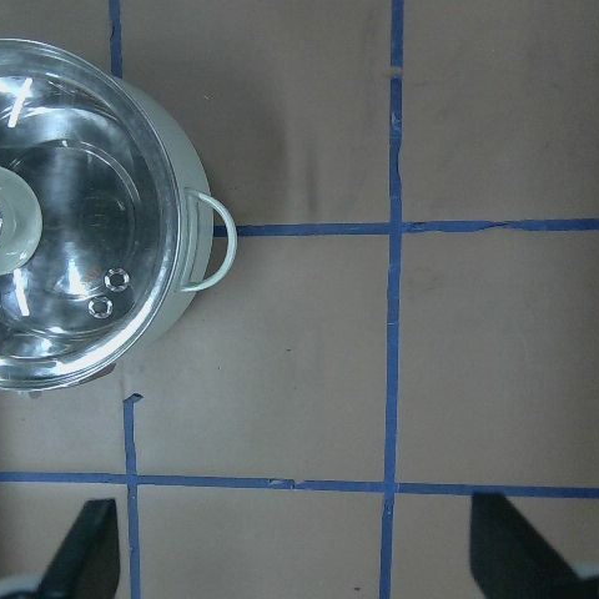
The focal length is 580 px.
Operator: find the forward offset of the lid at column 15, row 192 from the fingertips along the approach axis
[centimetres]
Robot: about 21.6 cm
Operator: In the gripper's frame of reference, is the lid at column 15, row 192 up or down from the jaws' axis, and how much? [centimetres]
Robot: up 10.1 cm
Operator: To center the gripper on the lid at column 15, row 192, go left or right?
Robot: left
